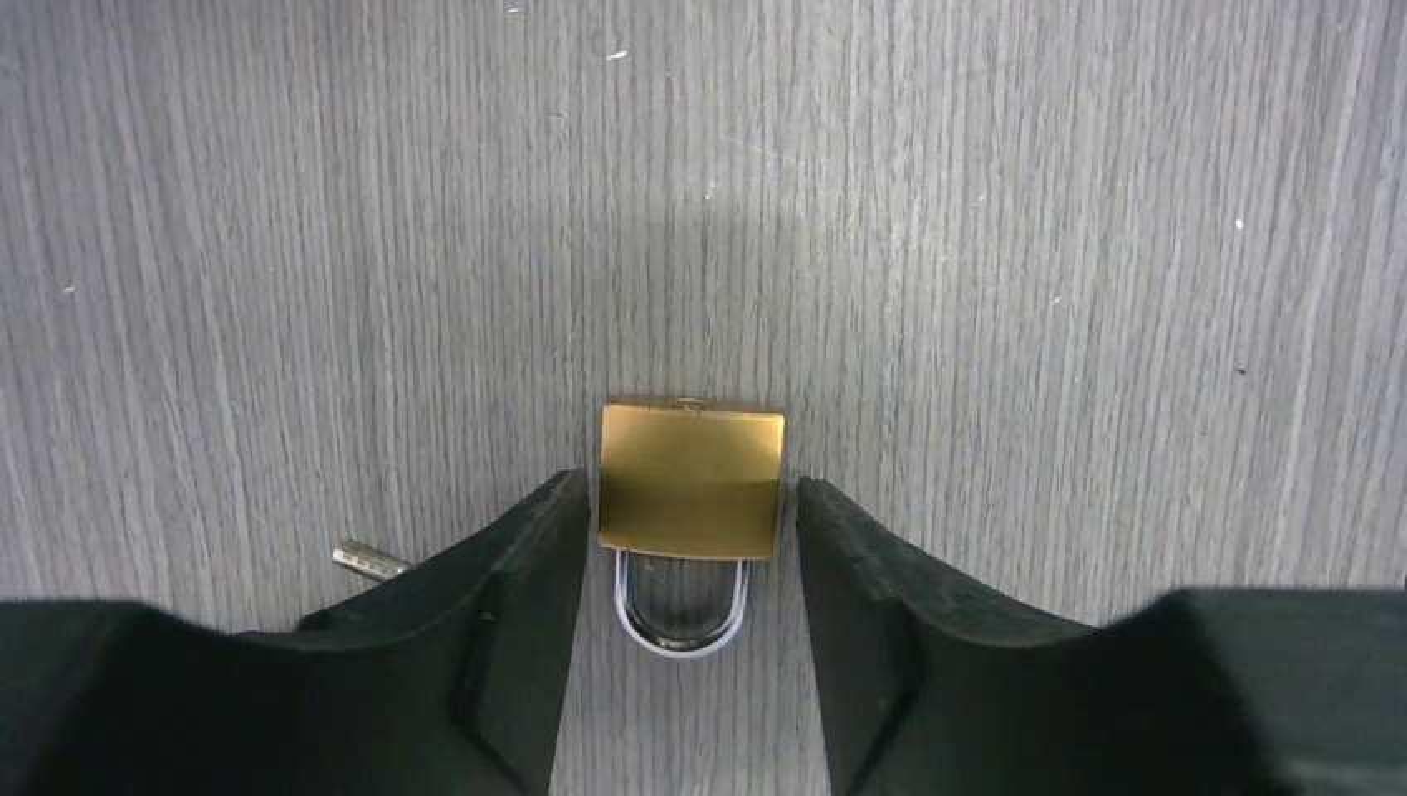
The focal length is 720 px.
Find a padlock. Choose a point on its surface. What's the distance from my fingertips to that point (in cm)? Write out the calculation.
Where the fingertips would meet: at (687, 488), depth ≈ 14.9 cm
Padlock: at (691, 451), depth ≈ 14.3 cm
Ahead = object depth − fingertip depth = 14.3 − 14.9 = -0.6 cm
Right of the fingertips ≈ 0.1 cm
Down from the fingertips ≈ -0.8 cm
Total distance = √(ahead² + right² + down²) = √((-0.6)² + 0.1² + (-0.8)²) = 1.0 cm
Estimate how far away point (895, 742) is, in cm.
7.4
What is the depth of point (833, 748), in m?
0.109
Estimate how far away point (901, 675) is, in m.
0.072
